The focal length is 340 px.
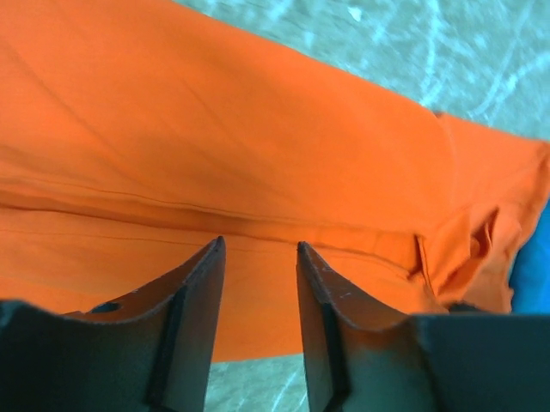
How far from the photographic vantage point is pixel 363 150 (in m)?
0.264

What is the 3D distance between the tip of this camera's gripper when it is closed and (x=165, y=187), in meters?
0.085

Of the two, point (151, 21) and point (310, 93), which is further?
point (310, 93)

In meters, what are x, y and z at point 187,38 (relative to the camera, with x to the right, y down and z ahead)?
(-0.049, -0.097, 0.191)

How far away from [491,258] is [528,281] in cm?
13.0

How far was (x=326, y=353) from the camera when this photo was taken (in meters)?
0.065

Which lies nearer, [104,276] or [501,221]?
[104,276]

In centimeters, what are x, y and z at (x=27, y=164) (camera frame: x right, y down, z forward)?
(-12.3, -2.2, 16.6)

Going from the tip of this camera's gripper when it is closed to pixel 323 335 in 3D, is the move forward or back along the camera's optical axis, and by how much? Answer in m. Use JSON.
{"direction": "back", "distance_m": 0.081}

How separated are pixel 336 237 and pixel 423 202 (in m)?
0.096

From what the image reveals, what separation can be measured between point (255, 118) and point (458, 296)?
271mm

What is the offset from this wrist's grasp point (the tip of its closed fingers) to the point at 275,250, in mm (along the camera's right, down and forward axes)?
(7, 14, 103)

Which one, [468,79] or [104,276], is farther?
[468,79]

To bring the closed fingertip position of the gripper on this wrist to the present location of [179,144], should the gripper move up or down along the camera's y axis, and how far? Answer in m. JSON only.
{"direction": "up", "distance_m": 0.056}

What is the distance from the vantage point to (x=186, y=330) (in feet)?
0.279

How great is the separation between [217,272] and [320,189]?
0.146 meters

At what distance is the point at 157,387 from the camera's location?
0.068 metres

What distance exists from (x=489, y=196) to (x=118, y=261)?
14.77 inches

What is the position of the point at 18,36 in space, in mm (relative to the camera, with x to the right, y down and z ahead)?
(-119, -80, 155)

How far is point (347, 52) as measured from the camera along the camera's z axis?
249mm

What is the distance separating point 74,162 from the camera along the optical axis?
0.578ft

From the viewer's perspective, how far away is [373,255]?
307 millimetres

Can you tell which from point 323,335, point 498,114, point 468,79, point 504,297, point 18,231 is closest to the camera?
point 323,335

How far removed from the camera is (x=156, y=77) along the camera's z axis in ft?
0.614

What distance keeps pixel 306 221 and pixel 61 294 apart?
16.5cm

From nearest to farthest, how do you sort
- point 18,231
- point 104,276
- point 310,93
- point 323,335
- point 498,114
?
point 323,335, point 18,231, point 104,276, point 310,93, point 498,114

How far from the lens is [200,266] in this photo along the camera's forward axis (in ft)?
0.356
